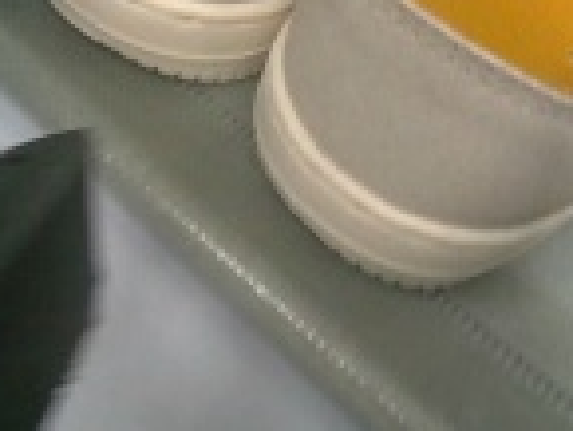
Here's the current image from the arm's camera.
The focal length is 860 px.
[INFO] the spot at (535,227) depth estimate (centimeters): 13.7
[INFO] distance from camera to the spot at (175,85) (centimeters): 16.4
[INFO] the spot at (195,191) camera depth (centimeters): 15.4
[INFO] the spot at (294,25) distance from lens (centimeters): 13.9
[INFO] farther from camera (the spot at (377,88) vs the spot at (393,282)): spot at (393,282)
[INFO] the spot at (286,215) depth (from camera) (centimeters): 15.6
